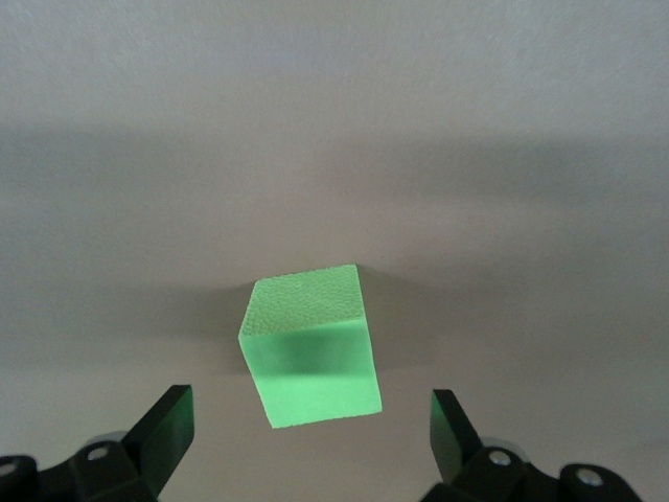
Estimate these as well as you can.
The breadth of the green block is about 5.9 centimeters.
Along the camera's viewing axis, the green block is 19.0 centimeters out.
